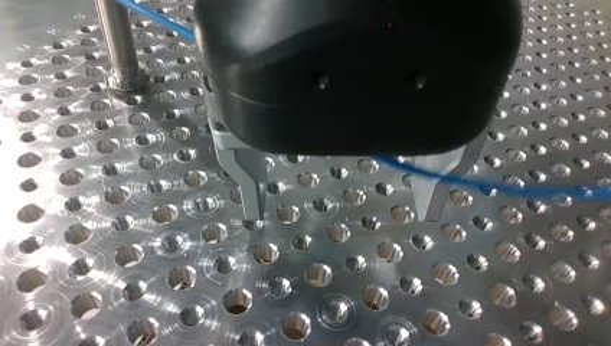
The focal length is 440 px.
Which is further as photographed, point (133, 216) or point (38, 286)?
point (133, 216)

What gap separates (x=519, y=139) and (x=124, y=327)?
0.188 m

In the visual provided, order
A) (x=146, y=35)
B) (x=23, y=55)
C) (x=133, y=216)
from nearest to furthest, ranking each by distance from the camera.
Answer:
1. (x=133, y=216)
2. (x=23, y=55)
3. (x=146, y=35)

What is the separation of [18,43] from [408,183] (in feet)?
0.682

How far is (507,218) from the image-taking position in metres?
0.177

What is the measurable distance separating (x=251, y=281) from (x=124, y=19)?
4.96 inches

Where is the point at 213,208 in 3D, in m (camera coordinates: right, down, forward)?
(-0.036, 0.008, 0.164)

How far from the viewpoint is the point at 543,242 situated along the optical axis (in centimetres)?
16.9

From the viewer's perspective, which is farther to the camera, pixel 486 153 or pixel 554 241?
pixel 486 153

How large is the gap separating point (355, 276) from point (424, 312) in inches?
0.99

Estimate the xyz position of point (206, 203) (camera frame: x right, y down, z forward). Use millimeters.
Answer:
(-39, 7, 165)

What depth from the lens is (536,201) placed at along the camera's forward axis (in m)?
0.184

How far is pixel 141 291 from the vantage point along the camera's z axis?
0.138 metres

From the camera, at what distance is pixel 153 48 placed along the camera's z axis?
0.235 metres

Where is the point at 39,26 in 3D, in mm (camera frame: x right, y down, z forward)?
(-146, -86, 237)

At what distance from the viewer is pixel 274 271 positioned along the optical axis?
0.484ft

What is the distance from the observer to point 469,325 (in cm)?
14.2

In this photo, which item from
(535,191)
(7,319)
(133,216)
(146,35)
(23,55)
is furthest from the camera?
(146,35)

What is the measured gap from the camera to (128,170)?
172 millimetres

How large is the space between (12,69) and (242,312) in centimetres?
16.9

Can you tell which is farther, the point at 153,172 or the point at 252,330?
the point at 153,172

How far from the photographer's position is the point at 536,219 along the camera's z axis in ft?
0.581

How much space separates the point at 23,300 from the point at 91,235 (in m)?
0.028
